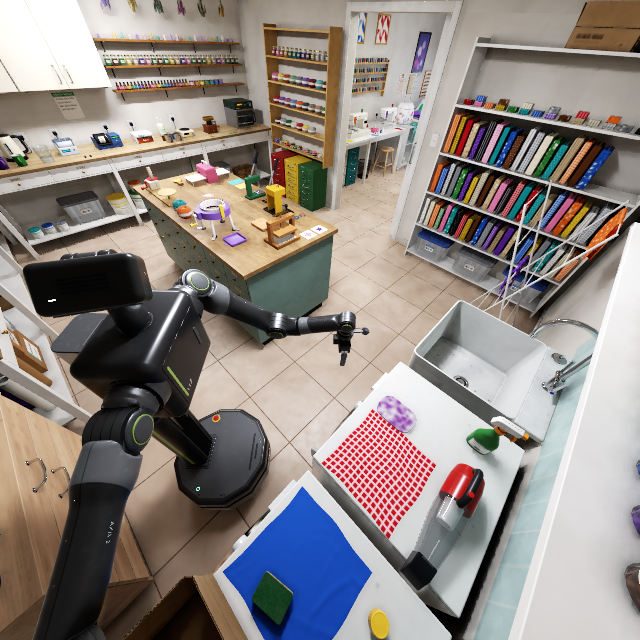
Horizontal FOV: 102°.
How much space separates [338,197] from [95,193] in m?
3.391

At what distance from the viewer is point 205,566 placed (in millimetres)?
1353

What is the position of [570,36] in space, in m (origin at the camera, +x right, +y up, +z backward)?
(1.619, 1.832, -1.664)

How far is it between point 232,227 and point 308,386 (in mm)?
1367

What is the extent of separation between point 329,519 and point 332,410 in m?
1.115

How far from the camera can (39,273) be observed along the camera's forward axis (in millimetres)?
459

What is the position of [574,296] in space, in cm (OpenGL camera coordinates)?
(207.5, 19.2, -209.9)

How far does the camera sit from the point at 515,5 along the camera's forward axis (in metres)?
1.897

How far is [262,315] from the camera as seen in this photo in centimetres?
99.2

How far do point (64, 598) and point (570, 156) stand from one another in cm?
320.5

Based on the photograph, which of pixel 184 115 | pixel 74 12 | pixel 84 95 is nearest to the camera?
pixel 74 12

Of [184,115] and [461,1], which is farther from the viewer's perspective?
[184,115]

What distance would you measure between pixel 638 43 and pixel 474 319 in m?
2.076

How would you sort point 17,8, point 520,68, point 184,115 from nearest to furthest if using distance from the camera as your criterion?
point 520,68
point 17,8
point 184,115

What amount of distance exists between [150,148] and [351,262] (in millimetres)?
2848

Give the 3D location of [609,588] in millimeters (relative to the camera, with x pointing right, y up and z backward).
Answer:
(320, -297, -285)

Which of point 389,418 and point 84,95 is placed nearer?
point 389,418

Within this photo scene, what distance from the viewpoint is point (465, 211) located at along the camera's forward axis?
8.822 feet

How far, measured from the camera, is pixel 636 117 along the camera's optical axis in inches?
70.16

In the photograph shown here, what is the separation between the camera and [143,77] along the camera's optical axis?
322.6 cm

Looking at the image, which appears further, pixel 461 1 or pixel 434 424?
pixel 461 1

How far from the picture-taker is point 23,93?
2674mm

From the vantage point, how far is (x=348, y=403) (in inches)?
78.15
